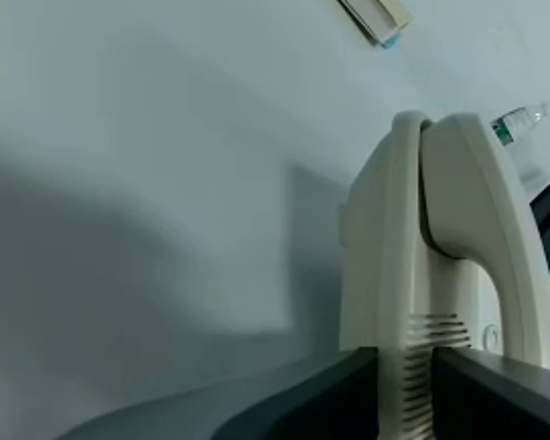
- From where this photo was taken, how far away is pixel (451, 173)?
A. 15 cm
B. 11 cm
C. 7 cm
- B.
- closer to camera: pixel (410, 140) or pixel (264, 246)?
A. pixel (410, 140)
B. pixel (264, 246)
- A.
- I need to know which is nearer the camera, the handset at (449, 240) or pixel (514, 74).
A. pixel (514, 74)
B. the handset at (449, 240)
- B.
